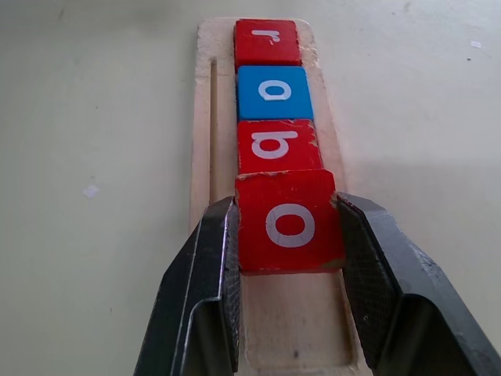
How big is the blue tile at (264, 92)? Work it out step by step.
Real span ≈ 3.1 cm
Endpoints: (237, 93), (308, 92)
Span in pixels = √((308 − 237)² + (93 − 92)²) = 71 px
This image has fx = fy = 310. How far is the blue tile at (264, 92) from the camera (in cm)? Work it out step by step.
Depth = focal length × real span / span in pixels = 310 × 3.1 / 71 = 13.5 cm
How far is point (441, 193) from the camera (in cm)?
12.2
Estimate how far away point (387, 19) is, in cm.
17.4
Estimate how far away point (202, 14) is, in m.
0.17
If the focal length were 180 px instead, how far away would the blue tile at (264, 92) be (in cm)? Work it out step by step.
Depth = focal length × real span / span in pixels = 180 × 3.1 / 71 = 7.9 cm
